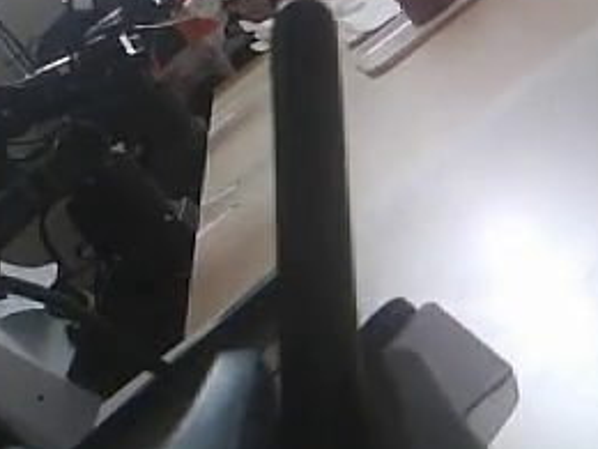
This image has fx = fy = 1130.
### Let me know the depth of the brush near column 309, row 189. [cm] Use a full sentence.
The range from the camera to the brush near column 309, row 189 is 11.9 cm.

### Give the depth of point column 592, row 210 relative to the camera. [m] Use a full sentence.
Looking through the camera, point column 592, row 210 is about 0.618 m away.

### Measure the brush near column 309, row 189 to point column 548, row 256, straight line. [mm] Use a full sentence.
The brush near column 309, row 189 and point column 548, row 256 are 511 mm apart.

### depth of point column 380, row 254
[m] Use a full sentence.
The distance between the lens and point column 380, row 254 is 0.803 m.

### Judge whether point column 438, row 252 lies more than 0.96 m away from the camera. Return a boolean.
False

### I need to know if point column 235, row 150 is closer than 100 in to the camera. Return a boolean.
True

